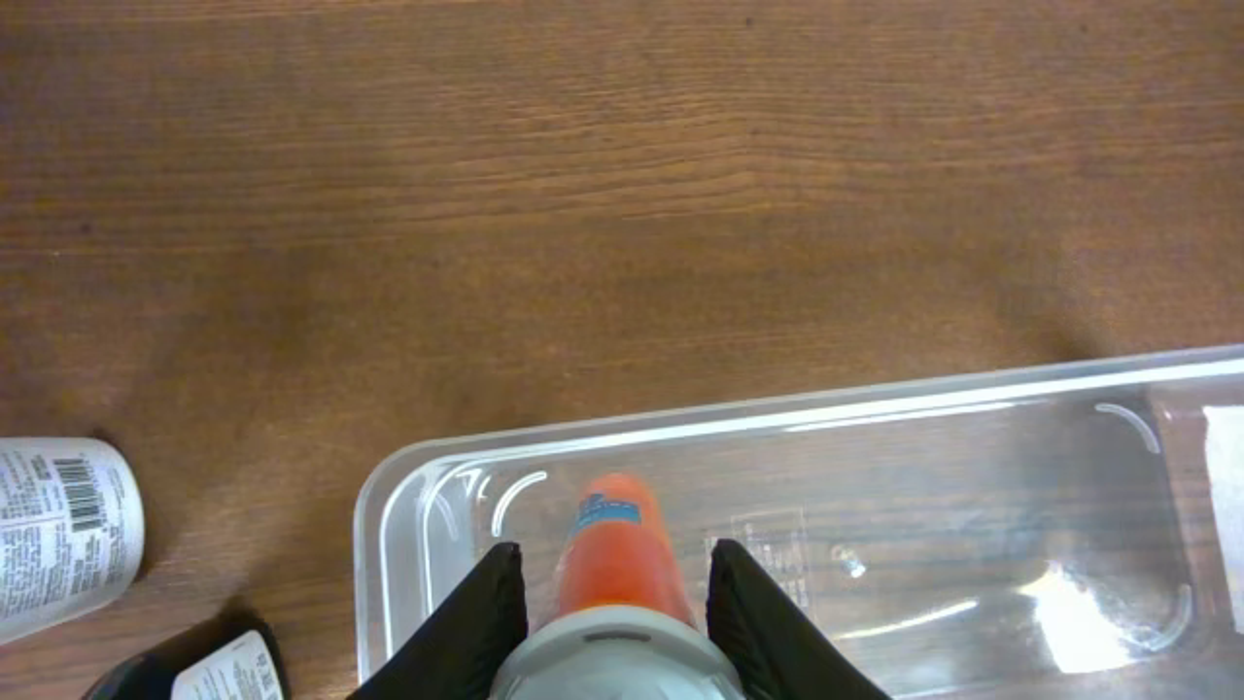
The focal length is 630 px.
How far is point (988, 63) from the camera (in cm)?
29.2
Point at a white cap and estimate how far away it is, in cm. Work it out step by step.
Pixel: (615, 652)
Endpoints: (514, 652), (720, 652)
Span in pixels = 720 - 514 = 206 px
Physical span ~ 2.4 cm
Distance from the camera = focal length * physical span / span in pixels = 630 * 2.4 / 206 = 7.3 cm
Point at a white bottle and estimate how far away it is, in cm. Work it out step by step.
Pixel: (70, 506)
Endpoints: (71, 438), (71, 617)
Span in pixels = 617 - 438 = 179 px
Physical span ~ 6.1 cm
Distance from the camera = focal length * physical span / span in pixels = 630 * 6.1 / 179 = 21.5 cm
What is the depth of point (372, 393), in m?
0.256
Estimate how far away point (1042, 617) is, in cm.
25.8
